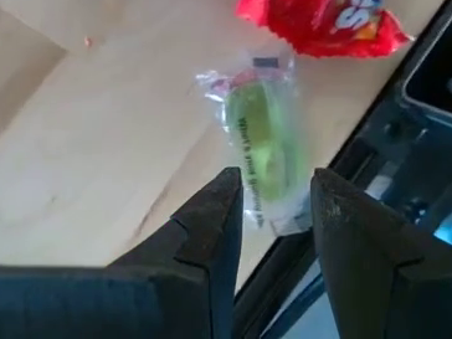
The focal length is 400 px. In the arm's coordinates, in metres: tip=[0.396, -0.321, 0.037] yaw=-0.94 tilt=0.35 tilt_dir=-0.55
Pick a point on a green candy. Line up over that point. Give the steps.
Green candy: at (260, 147)
Going straight down, the gripper lands at: (243, 155)
Offset right in the picture ≈ 0.006 m
Offset up in the picture ≈ 0.003 m
Picture right, in the arm's axes = (cos(yaw), sin(yaw)) = (cos(-0.94), sin(-0.94)) = (0.590, -0.808)
Picture up, in the arm's axes = (-sin(yaw), cos(yaw)) = (0.808, 0.590)
Move = offset right × picture right + offset up × picture up = 0.006 × (0.590, -0.808) + 0.003 × (0.808, 0.590) = (0.006, -0.003) m
Target = tip + move = (0.396, -0.321) + (0.006, -0.003) = (0.402, -0.324) m
Distance to move = √(0.006² + (-0.003)²) = 0.007 m
Lined up to begin with (within 0.02 m)? 0.007 < 0.02, so yes
